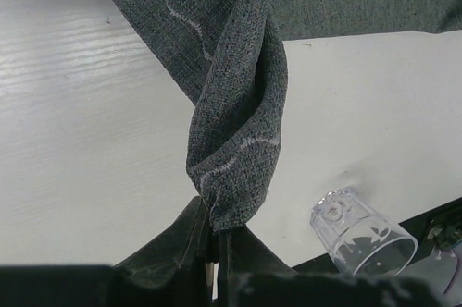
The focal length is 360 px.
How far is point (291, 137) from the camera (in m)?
0.337
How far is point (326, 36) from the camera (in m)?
0.282
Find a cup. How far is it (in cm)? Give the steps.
Location: (366, 243)
Endpoints: (315, 206), (399, 272)
Apparent size = √((399 - 315)² + (272 - 206)²) = 107 px
Actual size ≈ 11.4 cm
Depth = focal length × actual size / apparent size = 360 × 11.4 / 107 = 38.4 cm
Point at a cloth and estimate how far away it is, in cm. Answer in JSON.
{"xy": [209, 2], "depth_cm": 14.5}
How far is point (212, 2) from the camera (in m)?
0.145
